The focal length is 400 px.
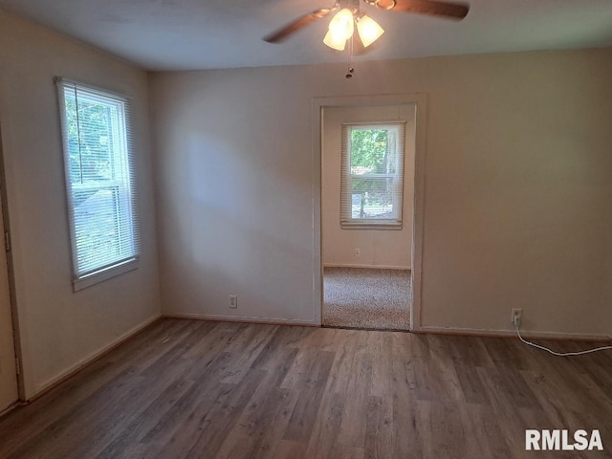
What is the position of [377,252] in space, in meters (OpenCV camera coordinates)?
(1.08, 0.35, 5.99)

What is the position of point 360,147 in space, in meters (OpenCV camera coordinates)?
(0.79, -1.19, 5.79)

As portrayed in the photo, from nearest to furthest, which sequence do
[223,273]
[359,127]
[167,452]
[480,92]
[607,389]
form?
[167,452] → [607,389] → [480,92] → [223,273] → [359,127]

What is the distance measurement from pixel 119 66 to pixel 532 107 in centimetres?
345

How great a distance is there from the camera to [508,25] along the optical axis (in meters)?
2.58

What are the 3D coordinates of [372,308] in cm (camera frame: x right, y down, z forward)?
(72, 85, 429)

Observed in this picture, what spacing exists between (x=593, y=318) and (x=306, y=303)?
2481mm

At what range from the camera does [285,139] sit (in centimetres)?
363

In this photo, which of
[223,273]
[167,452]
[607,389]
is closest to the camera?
[167,452]

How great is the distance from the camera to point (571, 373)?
2.87m

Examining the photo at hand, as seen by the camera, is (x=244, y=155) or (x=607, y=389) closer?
(x=607, y=389)

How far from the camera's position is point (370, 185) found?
5.83 meters

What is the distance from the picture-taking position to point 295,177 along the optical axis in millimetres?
3664

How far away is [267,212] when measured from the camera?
375 cm

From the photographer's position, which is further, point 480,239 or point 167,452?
point 480,239

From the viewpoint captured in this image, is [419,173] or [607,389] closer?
[607,389]

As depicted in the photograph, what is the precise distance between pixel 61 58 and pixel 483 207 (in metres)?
3.44

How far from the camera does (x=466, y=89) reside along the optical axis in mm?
3309

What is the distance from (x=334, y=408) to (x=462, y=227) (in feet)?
6.26

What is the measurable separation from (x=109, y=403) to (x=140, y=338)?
3.36ft

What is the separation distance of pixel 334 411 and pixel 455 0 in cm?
245

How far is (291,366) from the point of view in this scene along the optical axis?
304cm

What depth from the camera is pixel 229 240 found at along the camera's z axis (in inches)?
152
